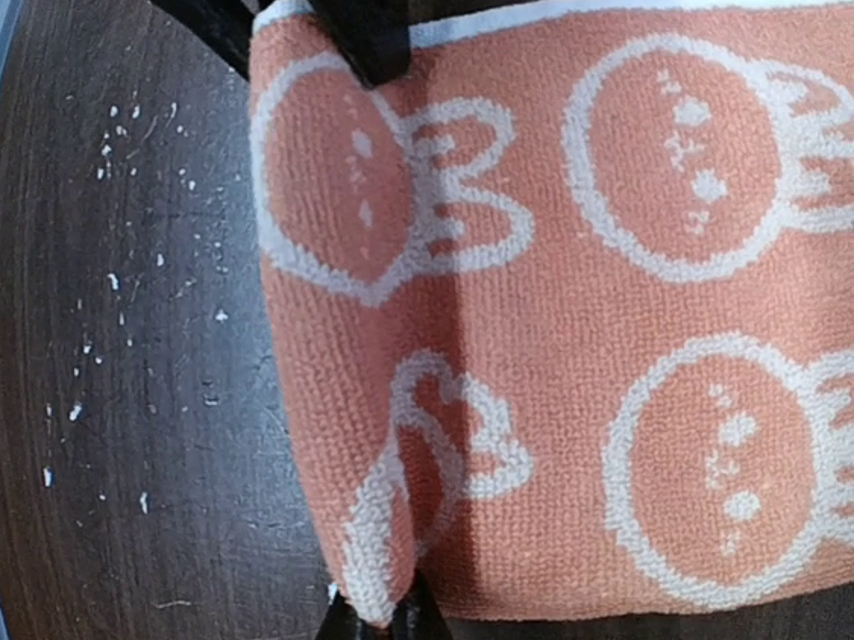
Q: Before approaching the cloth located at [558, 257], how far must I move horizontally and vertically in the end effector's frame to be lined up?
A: right 3.3 centimeters, up 6.0 centimeters
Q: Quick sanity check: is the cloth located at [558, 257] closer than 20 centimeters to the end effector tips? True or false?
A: true
